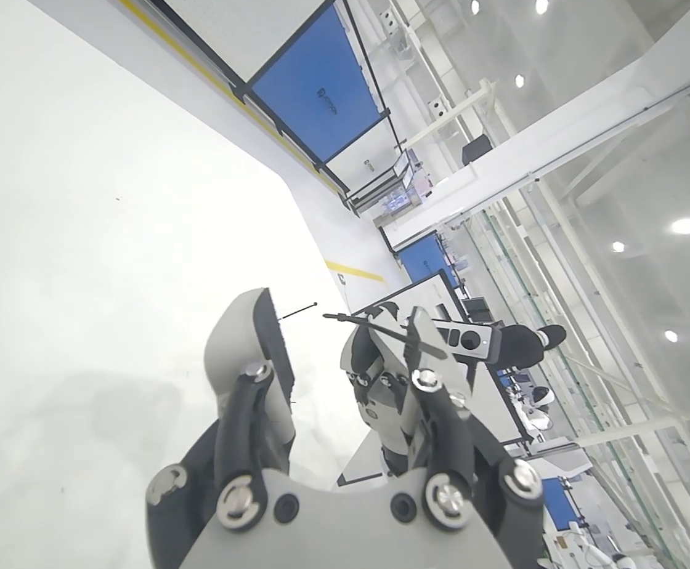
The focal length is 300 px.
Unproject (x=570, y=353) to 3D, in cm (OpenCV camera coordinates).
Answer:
(329.1, 99.8, 404.3)

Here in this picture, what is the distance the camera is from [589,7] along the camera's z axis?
229.5 cm

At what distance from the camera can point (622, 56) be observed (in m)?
2.227

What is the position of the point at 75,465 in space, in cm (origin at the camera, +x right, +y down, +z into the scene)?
(-15.8, 10.5, 14.9)

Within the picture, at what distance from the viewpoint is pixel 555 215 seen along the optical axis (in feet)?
11.853

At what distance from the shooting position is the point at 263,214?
1.681 ft

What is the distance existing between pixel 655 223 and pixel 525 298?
1772mm

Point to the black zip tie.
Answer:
(387,331)

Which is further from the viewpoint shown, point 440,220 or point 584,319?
point 584,319

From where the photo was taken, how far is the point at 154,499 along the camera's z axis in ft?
0.212

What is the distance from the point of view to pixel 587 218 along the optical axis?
345.4cm

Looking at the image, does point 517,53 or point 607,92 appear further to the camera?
point 517,53

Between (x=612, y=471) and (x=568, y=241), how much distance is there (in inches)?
127.26

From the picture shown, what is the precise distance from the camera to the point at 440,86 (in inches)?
158.77

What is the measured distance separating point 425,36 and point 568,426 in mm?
5890

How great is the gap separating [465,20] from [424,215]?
2.782m

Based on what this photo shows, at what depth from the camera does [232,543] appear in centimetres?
5.2

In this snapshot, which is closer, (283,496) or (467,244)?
(283,496)
